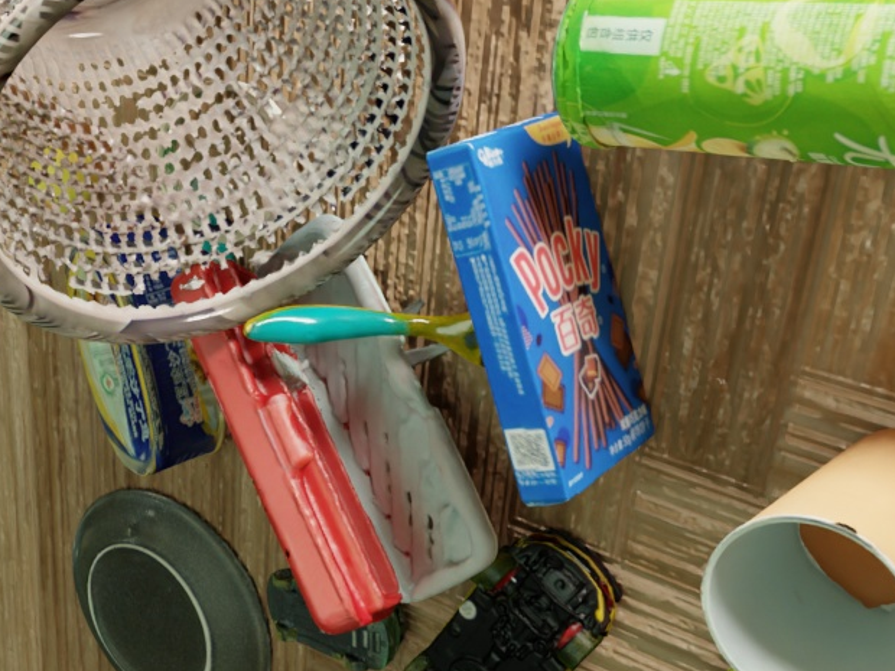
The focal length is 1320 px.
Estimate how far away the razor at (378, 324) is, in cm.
63.7
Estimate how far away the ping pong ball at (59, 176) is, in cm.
78.0
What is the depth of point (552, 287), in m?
0.57
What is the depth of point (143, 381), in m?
0.74
